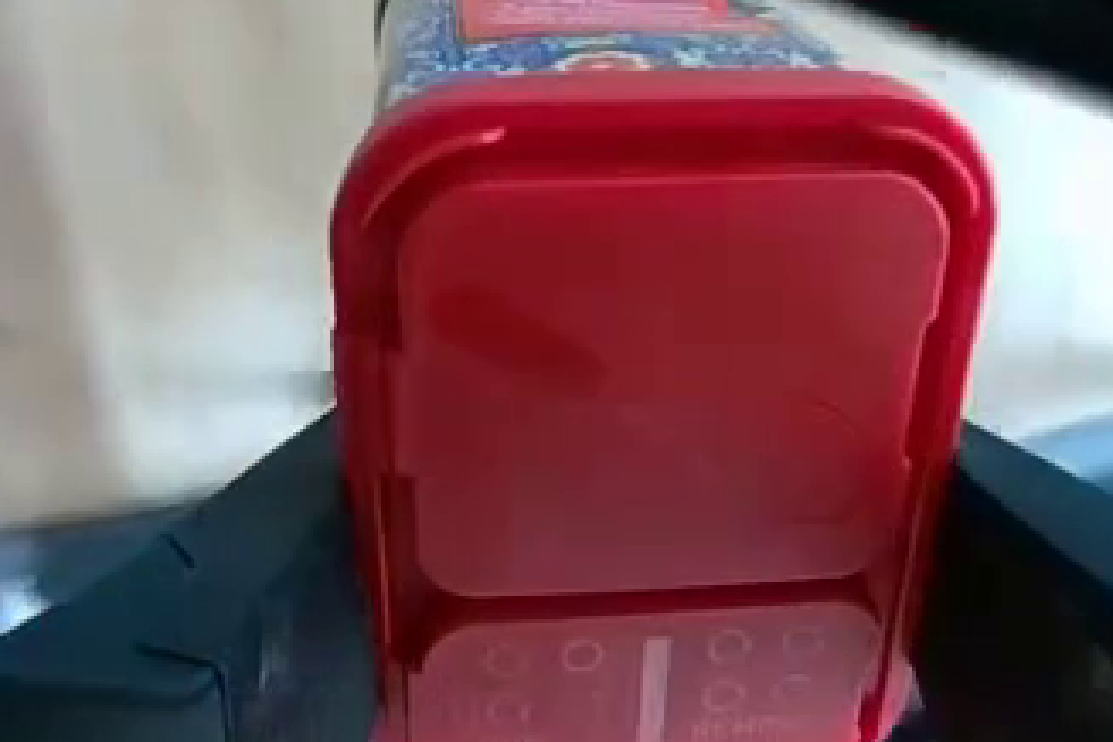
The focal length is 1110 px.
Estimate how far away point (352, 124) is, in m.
0.34
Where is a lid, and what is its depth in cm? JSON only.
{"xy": [376, 556], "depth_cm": 8.4}
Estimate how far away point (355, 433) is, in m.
0.08
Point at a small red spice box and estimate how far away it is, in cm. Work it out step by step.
Position in the image: (655, 403)
Opposite edges: (335, 370), (968, 370)
Size in pixels = 968 - 335 = 633 px
Physical size ≈ 4.6 cm
Distance from the camera = focal length × physical size / size in pixels = 1110 × 4.6 / 633 = 8.1 cm
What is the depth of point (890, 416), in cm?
8.2
